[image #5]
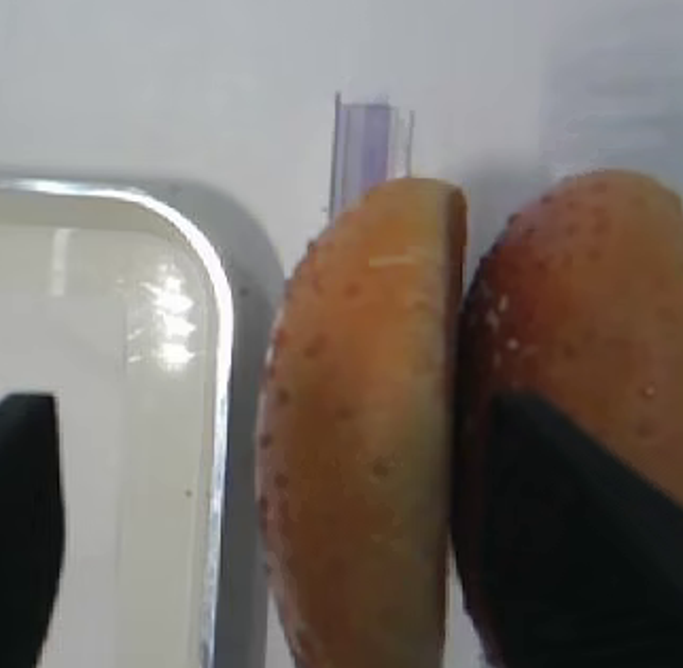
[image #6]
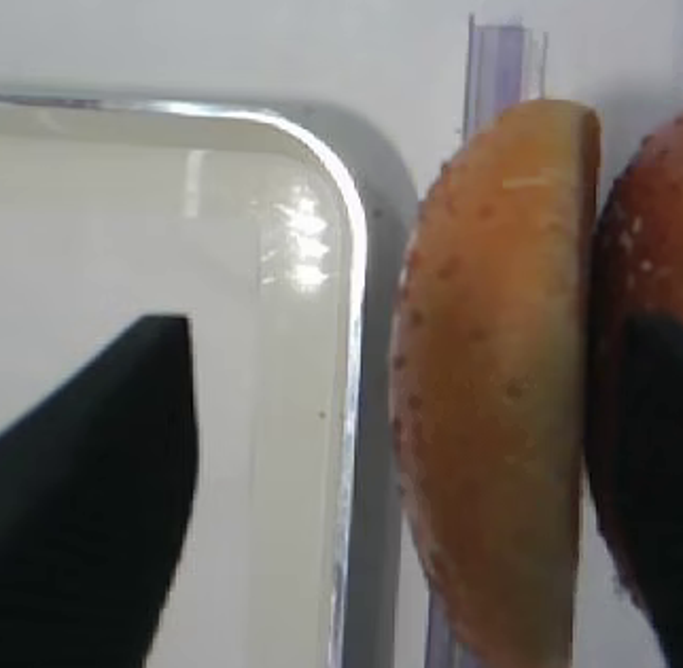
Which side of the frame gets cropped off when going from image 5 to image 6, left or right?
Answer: right
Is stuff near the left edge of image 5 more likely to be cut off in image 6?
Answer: no
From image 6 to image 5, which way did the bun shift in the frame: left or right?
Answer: left
